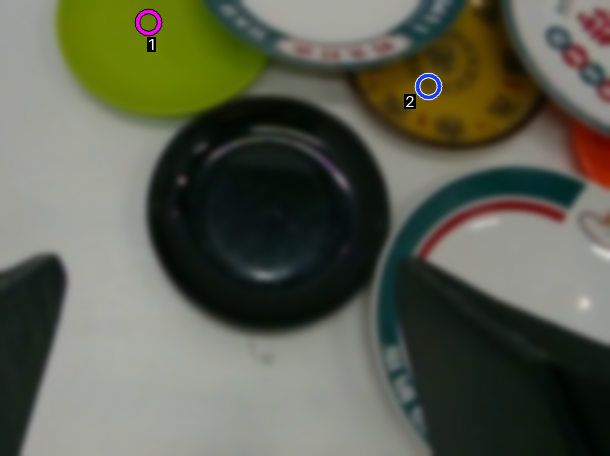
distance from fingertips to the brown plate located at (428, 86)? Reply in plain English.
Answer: My estimate: 28.8 cm.
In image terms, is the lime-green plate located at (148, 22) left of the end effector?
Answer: Yes.
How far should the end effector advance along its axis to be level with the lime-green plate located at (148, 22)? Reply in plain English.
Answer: About 26.5 cm.
